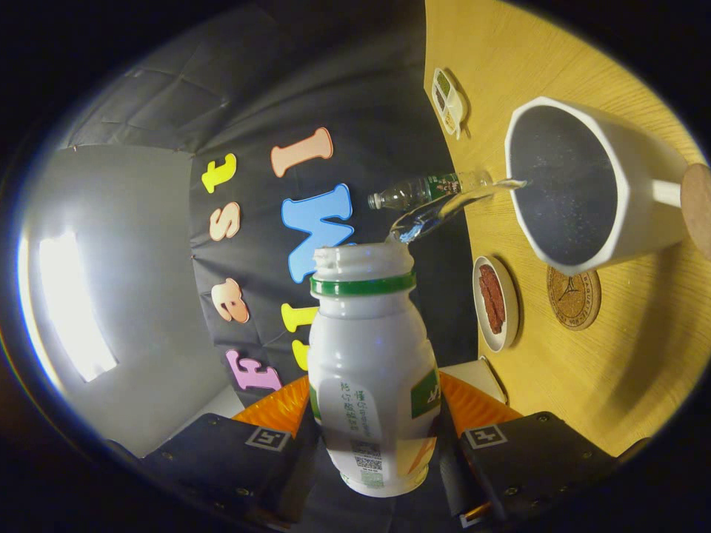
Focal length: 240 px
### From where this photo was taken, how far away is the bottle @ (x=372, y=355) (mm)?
Close to 75mm.

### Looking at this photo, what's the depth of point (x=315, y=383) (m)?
0.082m.

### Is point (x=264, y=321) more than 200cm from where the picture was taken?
nope

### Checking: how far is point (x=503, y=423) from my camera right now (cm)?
I'd say 5.5cm.

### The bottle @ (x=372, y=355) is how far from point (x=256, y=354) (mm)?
About 1034mm apart.

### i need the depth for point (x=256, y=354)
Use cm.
Approximately 92.3cm.

